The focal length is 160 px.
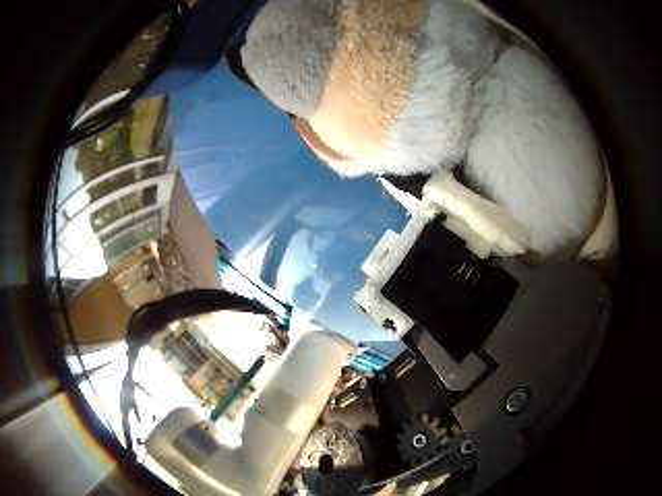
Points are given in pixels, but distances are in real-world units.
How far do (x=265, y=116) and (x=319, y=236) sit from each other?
0.361ft

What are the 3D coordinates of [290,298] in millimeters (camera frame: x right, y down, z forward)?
(-48, 67, 182)

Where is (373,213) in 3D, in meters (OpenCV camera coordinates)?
(0.028, -0.020, 0.100)

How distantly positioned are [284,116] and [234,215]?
4.79 inches

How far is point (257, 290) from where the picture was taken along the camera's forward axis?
11.77 inches

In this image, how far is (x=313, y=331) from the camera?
23.6 cm

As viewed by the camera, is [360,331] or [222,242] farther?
[222,242]

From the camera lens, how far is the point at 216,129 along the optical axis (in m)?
0.124

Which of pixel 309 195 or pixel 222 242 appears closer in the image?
pixel 309 195

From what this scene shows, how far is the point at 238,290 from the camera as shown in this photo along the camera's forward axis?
1.130 ft

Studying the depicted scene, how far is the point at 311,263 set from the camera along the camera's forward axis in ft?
0.466

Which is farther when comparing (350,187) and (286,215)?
(286,215)

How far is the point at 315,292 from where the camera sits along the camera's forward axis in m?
0.157

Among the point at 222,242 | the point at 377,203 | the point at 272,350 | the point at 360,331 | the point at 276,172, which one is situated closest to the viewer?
the point at 377,203

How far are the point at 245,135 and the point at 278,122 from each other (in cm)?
4.1

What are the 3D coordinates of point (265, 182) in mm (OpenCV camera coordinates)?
(-56, -54, 126)

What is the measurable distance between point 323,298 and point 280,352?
494mm

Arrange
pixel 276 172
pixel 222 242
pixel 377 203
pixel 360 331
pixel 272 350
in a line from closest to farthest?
pixel 377 203, pixel 276 172, pixel 360 331, pixel 222 242, pixel 272 350

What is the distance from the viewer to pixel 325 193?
0.354ft

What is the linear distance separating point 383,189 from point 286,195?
76 millimetres

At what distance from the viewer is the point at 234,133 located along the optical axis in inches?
4.61

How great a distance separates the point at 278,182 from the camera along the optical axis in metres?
0.121
